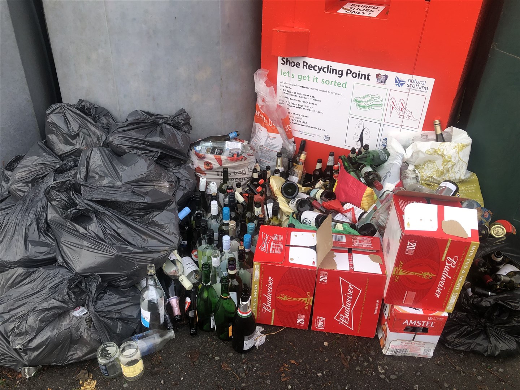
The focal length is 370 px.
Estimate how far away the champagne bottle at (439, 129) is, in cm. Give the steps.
Edges: (435, 119), (441, 142)
Physical size ≈ 17.9 cm
Size in the image = sqrt((441 - 435)^2 + (142 - 119)^2) = 24 px
Depth = focal length * physical size / size in the image = 370 * 17.9 / 24 = 276.0 cm
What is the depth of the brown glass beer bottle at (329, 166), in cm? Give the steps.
Edges: (331, 151), (326, 180)
Physical size ≈ 28.0 cm
Size in the image = sqrt((331 - 326)^2 + (180 - 151)^2) = 29 px
Depth = focal length * physical size / size in the image = 370 * 28.0 / 29 = 357.2 cm
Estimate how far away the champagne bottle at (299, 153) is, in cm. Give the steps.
Edges: (305, 140), (293, 165)
Physical size ≈ 27.4 cm
Size in the image = sqrt((305 - 293)^2 + (165 - 140)^2) = 28 px
Depth = focal length * physical size / size in the image = 370 * 27.4 / 28 = 362.1 cm
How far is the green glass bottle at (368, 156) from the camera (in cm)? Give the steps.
Edges: (347, 157), (389, 154)
Physical size ≈ 35.4 cm
Size in the image = sqrt((389 - 347)^2 + (157 - 154)^2) = 42 px
Depth = focal length * physical size / size in the image = 370 * 35.4 / 42 = 311.9 cm
